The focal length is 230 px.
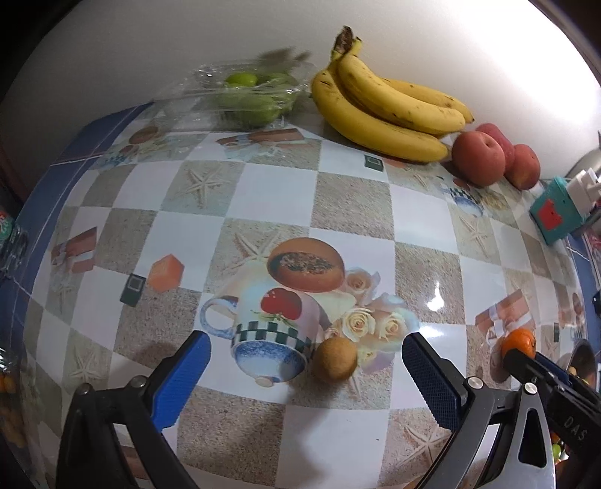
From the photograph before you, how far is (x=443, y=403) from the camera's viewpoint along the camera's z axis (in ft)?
0.210

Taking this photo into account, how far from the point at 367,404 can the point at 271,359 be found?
0.069 metres

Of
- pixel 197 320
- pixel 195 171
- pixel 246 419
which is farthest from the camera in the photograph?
pixel 195 171

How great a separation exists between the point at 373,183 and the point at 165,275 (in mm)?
192

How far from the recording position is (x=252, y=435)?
0.363 feet

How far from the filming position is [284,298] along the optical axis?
15.0 cm

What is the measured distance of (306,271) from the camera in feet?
0.520

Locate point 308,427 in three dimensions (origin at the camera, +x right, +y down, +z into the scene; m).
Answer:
(0.002, 0.099, 0.116)

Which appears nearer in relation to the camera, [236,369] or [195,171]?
[236,369]

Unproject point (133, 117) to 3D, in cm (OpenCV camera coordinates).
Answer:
(-30.3, -26.1, 25.9)

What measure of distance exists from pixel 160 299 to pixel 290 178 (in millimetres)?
145

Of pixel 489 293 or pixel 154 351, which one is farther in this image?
pixel 489 293

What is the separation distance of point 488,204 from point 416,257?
159 mm

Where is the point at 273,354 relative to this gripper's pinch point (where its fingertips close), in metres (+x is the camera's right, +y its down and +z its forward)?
(-0.019, 0.021, 0.004)

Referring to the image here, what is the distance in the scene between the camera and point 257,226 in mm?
170

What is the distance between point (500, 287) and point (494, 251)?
0.131 ft

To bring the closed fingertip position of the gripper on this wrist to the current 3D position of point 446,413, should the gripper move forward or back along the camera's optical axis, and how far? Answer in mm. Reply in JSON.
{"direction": "back", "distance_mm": 71}

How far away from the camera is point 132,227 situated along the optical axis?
0.536 feet

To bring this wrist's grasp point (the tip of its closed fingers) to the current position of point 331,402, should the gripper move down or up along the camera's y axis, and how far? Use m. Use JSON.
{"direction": "down", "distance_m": 0.050}

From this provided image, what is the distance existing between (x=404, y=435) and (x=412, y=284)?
0.111 metres

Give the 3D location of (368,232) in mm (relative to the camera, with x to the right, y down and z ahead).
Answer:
(50, -25, 175)

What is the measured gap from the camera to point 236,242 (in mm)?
164

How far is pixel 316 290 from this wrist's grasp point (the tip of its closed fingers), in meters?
0.030

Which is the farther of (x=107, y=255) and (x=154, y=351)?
(x=107, y=255)

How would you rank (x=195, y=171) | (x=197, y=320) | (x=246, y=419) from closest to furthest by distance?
(x=246, y=419) → (x=197, y=320) → (x=195, y=171)

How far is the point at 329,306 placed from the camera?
14.9 cm

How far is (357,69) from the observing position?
17.4cm
